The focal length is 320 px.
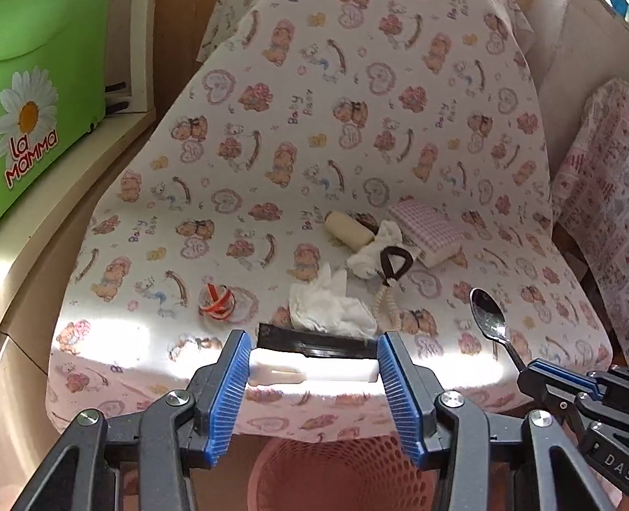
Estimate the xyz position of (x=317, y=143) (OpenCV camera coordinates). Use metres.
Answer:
(0.003, -0.119, 0.320)

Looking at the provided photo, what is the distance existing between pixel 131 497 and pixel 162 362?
0.41 m

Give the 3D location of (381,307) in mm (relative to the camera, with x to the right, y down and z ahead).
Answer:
(54, 42, 249)

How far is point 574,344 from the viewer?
0.805 feet

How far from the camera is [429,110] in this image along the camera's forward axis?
0.31 m

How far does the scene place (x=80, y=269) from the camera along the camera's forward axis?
22.2 centimetres

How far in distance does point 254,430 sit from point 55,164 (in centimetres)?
39.4

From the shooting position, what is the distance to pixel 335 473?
1.577ft

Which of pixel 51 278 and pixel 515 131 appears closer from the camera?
pixel 51 278

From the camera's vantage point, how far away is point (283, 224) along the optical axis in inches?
12.15

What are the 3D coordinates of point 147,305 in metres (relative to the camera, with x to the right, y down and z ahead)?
(-0.126, 0.037, 0.213)

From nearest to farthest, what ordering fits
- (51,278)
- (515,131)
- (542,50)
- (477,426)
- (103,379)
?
(477,426) → (103,379) → (51,278) → (515,131) → (542,50)

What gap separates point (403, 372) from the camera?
3.50 inches

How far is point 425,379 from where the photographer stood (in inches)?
3.39

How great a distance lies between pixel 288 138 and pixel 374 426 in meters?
0.31

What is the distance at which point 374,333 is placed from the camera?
0.23m

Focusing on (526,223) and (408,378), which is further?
(526,223)

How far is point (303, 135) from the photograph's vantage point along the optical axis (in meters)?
0.32

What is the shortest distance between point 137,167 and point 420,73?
0.31 metres

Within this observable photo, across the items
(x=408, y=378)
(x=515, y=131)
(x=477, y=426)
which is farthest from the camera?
(x=515, y=131)

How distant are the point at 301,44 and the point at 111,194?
0.25m

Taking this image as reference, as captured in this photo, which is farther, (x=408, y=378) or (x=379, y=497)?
(x=379, y=497)

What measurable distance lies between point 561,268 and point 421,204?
245mm
